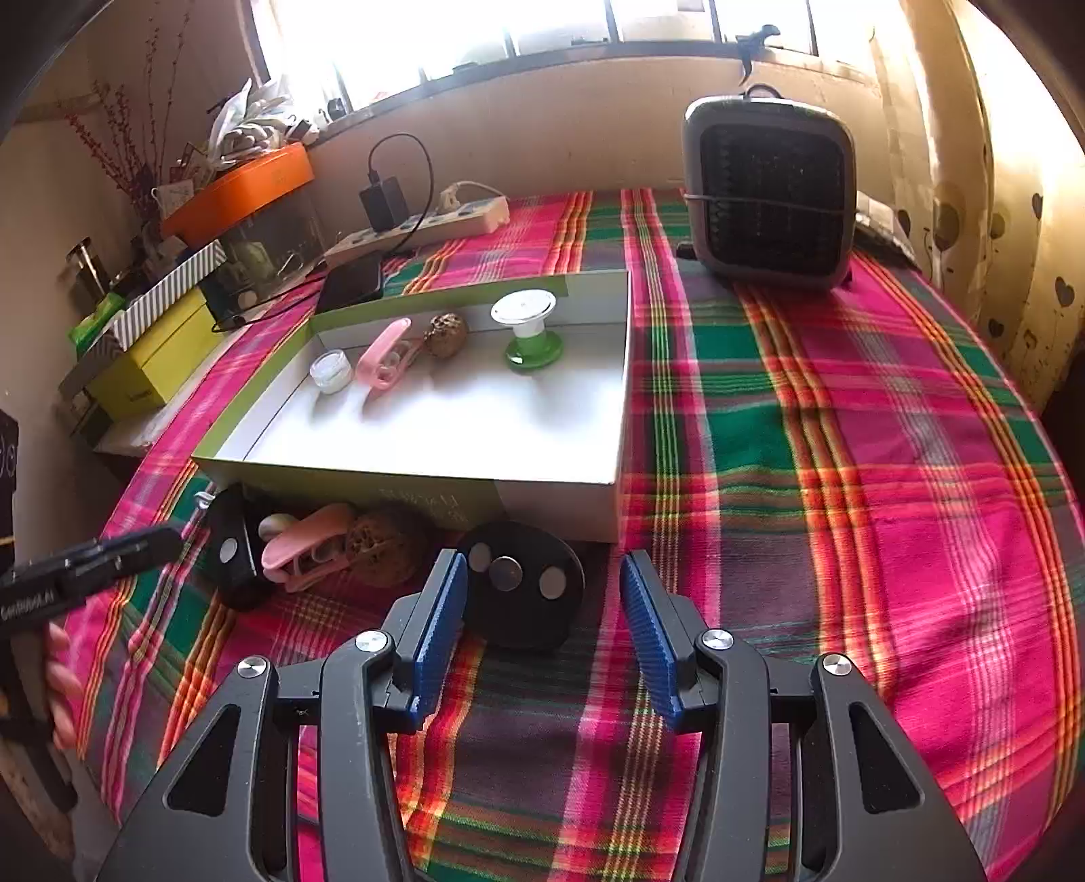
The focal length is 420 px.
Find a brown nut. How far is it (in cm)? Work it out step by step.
Location: (446, 333)
Edge pixels: (434, 357), (458, 314)
Size in pixels = √((458 - 434)² + (357 - 314)²) = 49 px
Actual size ≈ 2.9 cm
Depth = focal length · actual size / size in pixels = 420 · 2.9 / 49 = 24.9 cm
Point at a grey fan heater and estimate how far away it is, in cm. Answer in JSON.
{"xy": [770, 190], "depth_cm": 18.8}
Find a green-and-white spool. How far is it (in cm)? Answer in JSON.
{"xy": [529, 333], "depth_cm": 21.1}
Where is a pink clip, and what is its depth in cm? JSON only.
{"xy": [385, 353], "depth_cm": 22.8}
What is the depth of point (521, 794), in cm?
9.4
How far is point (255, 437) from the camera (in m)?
0.236
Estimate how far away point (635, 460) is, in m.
0.169
